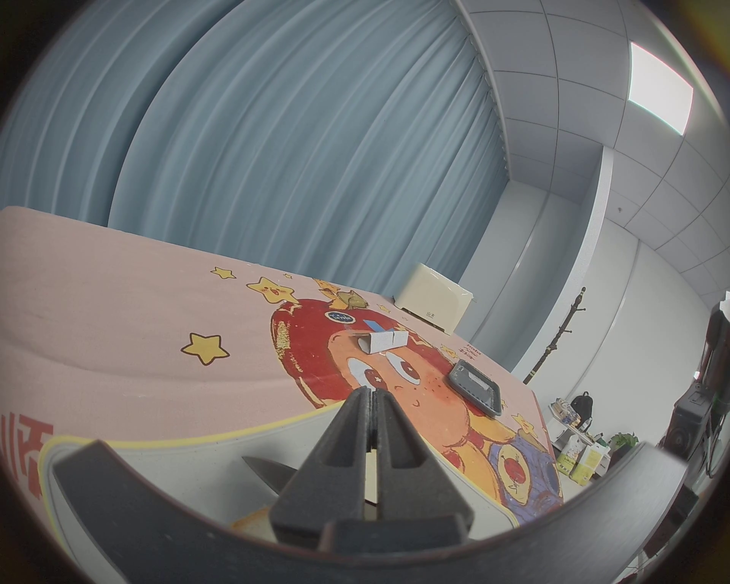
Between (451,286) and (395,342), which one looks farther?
(451,286)

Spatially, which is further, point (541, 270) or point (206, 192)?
point (541, 270)

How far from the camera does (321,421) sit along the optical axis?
12.9 centimetres

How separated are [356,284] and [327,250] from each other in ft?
1.154

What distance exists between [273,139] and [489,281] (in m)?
2.871

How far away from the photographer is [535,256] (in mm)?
2128

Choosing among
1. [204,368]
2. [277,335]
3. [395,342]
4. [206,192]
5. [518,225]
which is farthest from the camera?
[518,225]

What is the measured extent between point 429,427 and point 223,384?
7.68 inches

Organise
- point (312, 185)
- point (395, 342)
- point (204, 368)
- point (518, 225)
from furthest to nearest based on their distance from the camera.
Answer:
point (518, 225), point (312, 185), point (395, 342), point (204, 368)

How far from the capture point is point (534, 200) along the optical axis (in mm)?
2150

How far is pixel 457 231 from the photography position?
6.495 ft

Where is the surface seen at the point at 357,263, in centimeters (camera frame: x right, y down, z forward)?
(-4.3, -18.1, 126.5)

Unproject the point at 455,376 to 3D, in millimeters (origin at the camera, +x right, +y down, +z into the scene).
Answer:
(158, 148, 309)

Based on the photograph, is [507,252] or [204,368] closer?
[204,368]

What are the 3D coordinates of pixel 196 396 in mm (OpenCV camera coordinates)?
(-108, 68, 93)

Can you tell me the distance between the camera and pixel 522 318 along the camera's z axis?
2.153 meters

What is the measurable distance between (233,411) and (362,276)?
1265 millimetres

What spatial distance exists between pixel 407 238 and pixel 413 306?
968 mm

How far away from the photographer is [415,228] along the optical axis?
1473mm

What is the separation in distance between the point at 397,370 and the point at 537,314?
2810 millimetres

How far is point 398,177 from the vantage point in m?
1.113

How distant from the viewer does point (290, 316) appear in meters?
0.254

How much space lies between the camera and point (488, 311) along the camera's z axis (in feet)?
8.071
